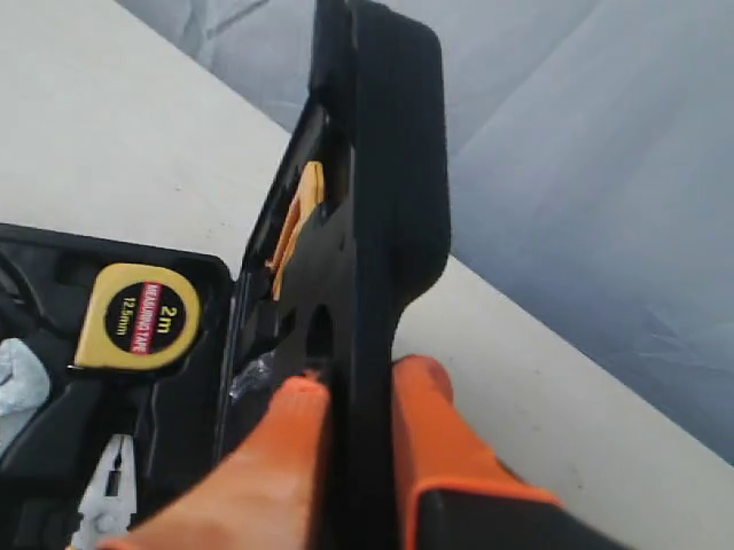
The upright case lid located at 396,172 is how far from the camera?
About 11.8 centimetres.
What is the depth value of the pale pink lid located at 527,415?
No pale pink lid in view.
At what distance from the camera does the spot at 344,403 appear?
About 10.1 centimetres.
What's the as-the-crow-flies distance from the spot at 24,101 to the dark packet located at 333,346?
Not in this picture.
